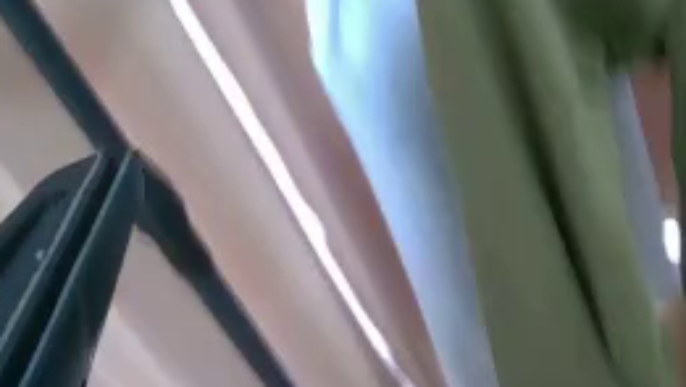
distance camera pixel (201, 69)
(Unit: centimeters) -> 75.9 cm, roughly.
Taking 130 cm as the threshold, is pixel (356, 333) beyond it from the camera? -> Nope
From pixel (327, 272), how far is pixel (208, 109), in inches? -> About 10.5 in.
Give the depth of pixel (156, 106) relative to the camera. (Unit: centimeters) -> The camera is 75.3 cm from pixel (156, 106).
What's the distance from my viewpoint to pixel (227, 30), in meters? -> Its depth is about 0.748 m.
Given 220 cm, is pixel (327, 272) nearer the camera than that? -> Yep
